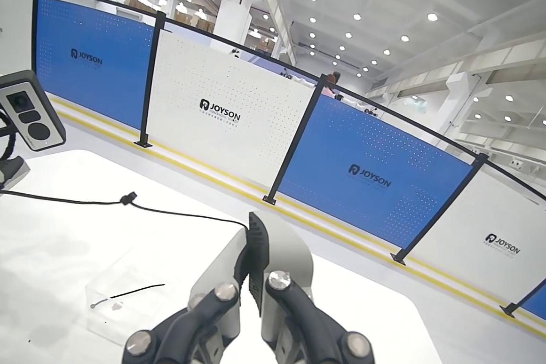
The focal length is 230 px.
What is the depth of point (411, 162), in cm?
172.7
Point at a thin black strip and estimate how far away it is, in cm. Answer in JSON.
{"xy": [322, 82], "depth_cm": 157.0}
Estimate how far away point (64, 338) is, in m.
0.249
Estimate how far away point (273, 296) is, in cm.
8.7
